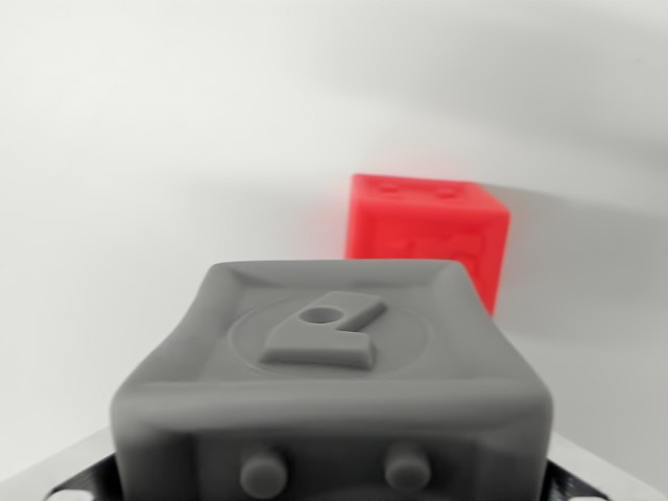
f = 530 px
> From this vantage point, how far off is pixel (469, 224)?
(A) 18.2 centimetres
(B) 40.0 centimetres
A
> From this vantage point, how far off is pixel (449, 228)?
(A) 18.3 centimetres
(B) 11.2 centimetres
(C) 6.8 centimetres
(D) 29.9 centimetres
A
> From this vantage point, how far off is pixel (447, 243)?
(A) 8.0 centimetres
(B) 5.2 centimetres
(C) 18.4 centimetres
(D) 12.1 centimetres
C
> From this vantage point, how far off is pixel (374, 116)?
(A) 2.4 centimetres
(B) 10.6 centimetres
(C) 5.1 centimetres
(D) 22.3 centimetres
D
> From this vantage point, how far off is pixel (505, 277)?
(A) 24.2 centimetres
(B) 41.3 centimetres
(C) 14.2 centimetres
A
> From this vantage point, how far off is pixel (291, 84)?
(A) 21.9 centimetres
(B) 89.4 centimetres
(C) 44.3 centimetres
A
